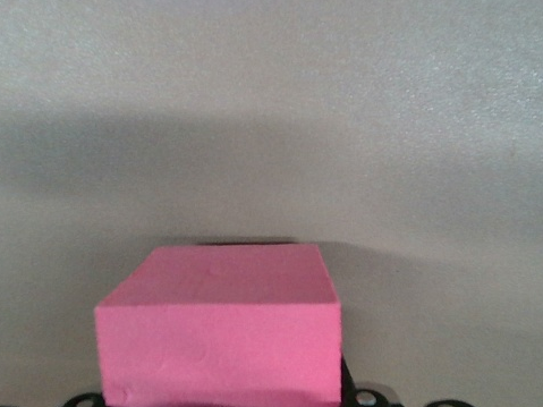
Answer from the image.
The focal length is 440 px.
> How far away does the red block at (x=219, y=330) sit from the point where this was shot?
106mm.
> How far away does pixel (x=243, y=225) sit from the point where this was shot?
178mm.
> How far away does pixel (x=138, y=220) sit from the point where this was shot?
181mm.
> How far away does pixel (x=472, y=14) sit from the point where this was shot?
157mm.
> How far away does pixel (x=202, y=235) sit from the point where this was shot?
180mm.
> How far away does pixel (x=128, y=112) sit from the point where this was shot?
173mm.
